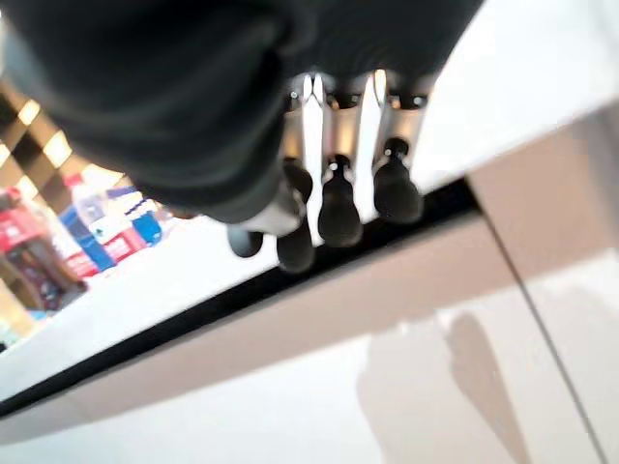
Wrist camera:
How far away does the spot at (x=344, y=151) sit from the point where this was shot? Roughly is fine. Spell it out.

Five inches

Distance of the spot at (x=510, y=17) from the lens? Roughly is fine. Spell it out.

Four inches

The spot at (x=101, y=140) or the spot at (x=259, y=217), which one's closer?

The spot at (x=101, y=140)

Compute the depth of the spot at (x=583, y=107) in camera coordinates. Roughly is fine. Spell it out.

Four inches

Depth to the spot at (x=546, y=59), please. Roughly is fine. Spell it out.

Four inches

